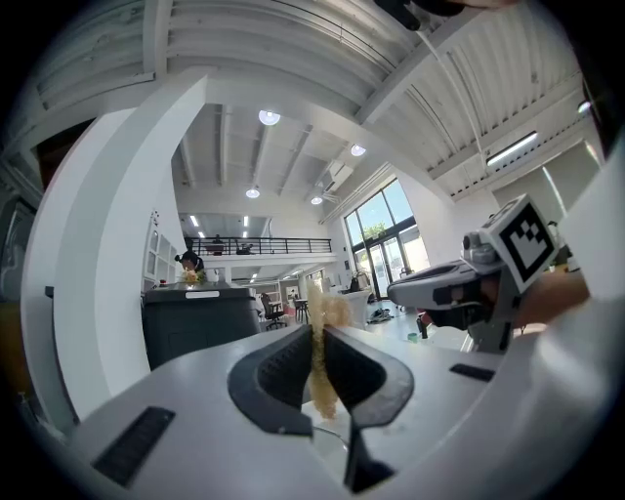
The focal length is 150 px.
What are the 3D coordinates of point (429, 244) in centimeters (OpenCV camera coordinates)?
(336.5, -13.0, 364.4)

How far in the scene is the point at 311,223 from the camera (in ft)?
24.934

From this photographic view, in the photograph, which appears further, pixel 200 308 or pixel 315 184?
pixel 315 184

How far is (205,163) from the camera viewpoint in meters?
4.228

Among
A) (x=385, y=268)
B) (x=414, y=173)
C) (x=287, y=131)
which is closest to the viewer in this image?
(x=414, y=173)

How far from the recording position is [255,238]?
642.7 centimetres

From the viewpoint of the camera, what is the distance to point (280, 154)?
4.776 metres

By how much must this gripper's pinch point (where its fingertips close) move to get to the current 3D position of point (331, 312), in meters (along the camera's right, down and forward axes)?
(0.006, -0.002, 0.002)

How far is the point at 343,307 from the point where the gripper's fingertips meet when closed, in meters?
0.019

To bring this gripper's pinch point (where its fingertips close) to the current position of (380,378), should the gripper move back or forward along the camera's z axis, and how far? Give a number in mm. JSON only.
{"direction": "back", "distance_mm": 66}

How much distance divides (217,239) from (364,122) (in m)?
6.669

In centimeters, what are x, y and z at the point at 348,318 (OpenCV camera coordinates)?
(2.9, 6.0, 11.7)

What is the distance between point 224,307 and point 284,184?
6334 millimetres

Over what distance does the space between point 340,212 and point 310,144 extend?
3.694 meters

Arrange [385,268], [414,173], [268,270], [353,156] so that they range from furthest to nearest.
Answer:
[268,270] > [385,268] > [353,156] > [414,173]

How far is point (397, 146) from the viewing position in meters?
1.476

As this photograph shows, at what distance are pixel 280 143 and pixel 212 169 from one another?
2.874 meters

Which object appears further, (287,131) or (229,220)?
(229,220)

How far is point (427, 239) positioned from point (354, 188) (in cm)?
352.3

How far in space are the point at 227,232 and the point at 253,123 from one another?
4.478 metres

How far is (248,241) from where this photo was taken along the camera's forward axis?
6.372m

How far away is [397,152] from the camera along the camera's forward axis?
1.494m

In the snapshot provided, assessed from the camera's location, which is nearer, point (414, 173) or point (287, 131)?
point (414, 173)

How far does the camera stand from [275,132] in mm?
3847

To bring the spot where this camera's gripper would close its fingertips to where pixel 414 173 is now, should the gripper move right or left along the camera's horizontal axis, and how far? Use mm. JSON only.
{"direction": "right", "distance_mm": 1547}

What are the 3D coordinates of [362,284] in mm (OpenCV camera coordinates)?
(2030, 1503, 5880)

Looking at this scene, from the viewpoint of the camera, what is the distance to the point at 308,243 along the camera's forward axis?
7.414m
